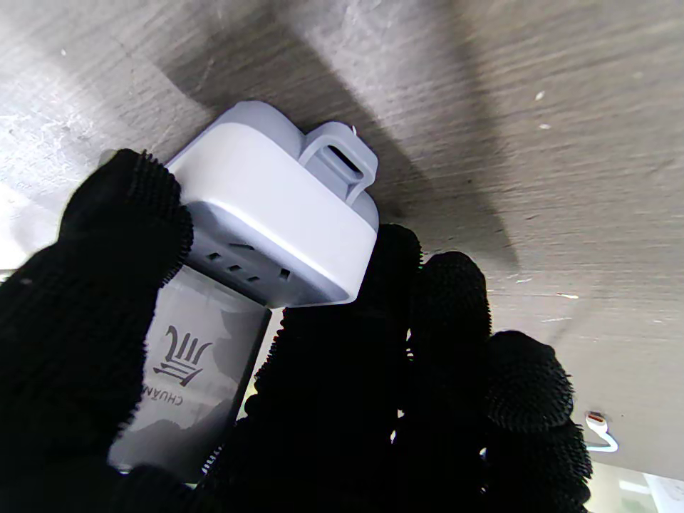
How far off is the point at (497, 216) from whoever took this picture in inches? around 3.8 inches
Is it the case that the point at (283, 55) is closer to the camera than the point at (657, 405)? yep
Depth estimate for the point at (481, 80), please. Measure in inches. around 2.6 inches
The point at (227, 406) is how far from the camera in inches? around 4.1 inches
If I'm looking through this camera, how far away is the point at (497, 112) in inches? around 2.8 inches
The point at (497, 216) to the point at (657, 405), how far in inches? around 6.4 inches
